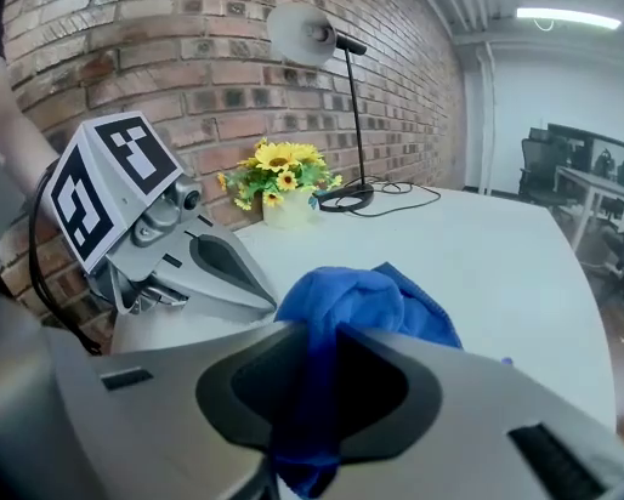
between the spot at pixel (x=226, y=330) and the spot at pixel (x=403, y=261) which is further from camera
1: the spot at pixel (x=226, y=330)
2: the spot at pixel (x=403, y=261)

2

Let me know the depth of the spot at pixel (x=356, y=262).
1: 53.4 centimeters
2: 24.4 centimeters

2

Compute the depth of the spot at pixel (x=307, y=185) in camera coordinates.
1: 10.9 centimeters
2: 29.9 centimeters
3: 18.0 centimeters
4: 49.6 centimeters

2

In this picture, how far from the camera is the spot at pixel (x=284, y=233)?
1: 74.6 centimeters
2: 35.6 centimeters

2

